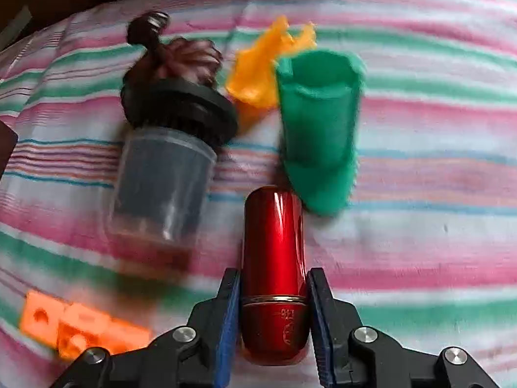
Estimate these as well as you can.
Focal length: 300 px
The breadth of the red tube is about 24mm.
